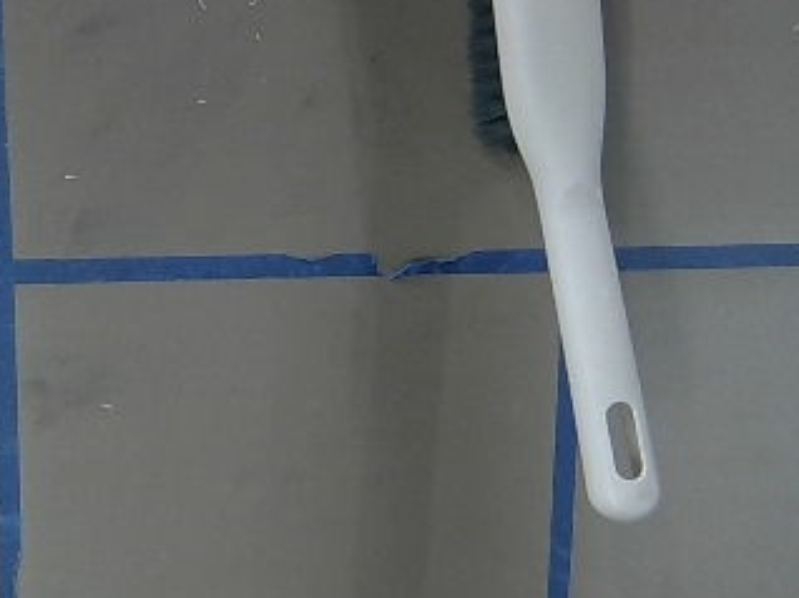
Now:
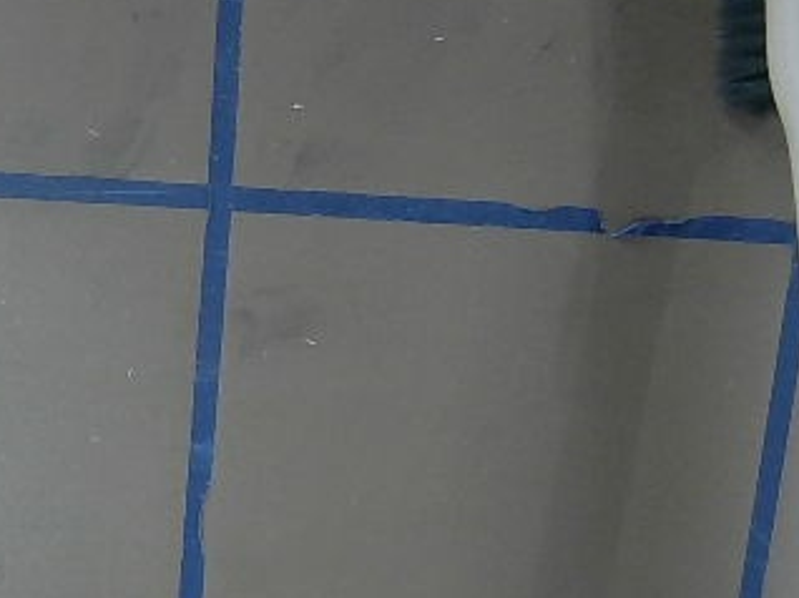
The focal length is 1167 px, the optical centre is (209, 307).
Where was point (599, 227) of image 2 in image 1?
[375, 270]
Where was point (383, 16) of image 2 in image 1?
[144, 83]
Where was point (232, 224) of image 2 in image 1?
[16, 297]
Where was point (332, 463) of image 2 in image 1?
[140, 522]
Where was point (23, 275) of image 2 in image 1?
out of view
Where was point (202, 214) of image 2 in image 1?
out of view
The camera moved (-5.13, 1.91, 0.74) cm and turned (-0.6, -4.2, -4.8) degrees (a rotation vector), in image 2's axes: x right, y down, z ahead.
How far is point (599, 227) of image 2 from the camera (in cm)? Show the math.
In image 1: (375, 270)
Lens distortion: small
Without the rotation = (375, 270) rotated by (0.6, 4.2, 4.8) degrees = (466, 275)
Shift in x = 466 − 599 = -133 px
Pixels from centre = 466 − 209 = 257 px
Depth = (focal length × move right − pixels from centre × move ahead) / shift = (1167 × (-5.13) − 257 × 0.74) / (-133) = (-5986.71 − 190.18) / (-133) = -6176.89 / (-133) = 46.4 cm
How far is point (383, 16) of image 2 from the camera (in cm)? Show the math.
In image 1: (144, 83)
Lens distortion: small
Without the rotation = (144, 83) rotated by (0.6, 4.2, 4.8) degrees = (249, 69)
Shift in x = 249 − 383 = -134 px
Pixels from centre = 249 − 209 = 40 px
Depth = (focal length × move right − pixels from centre × move ahead) / shift = (1167 × (-5.13) − 40 × 0.74) / (-134) = (-5986.71 − 29.6) / (-134) = -6016.31 / (-134) = 44.9 cm
